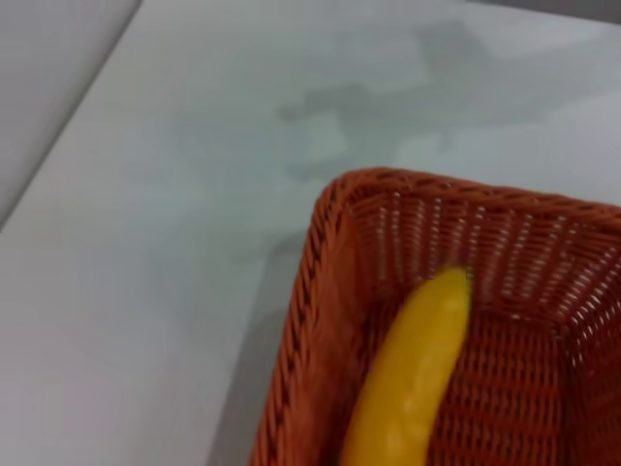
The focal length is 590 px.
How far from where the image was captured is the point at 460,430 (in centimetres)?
36.7

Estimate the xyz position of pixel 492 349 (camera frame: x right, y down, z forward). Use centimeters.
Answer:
(12.5, 7.6, 39.5)

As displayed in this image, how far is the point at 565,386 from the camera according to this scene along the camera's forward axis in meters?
0.380

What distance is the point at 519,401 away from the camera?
37.6 cm

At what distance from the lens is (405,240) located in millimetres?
392

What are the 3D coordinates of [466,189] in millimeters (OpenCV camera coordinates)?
(97, -27, 355)

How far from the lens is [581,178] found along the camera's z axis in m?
0.480

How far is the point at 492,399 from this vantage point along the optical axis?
0.377 meters

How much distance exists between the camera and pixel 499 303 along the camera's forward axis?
16.06 inches

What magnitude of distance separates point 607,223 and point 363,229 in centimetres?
14.1

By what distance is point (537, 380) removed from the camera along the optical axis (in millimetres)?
384

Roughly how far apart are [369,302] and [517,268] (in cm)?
10.3

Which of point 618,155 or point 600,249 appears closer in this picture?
point 600,249

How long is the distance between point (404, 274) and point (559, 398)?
0.409 feet

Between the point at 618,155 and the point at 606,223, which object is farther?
the point at 618,155

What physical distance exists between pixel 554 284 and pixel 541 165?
14.2 cm

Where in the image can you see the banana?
[417,369]
